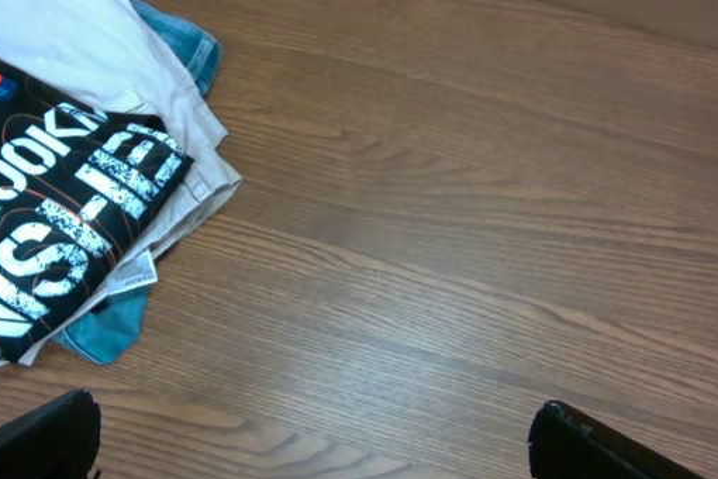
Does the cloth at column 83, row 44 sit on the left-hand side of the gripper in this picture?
yes
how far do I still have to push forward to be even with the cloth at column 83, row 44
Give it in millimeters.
317 mm
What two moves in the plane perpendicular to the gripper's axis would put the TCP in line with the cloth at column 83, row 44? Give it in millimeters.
182 mm to the left and 64 mm up
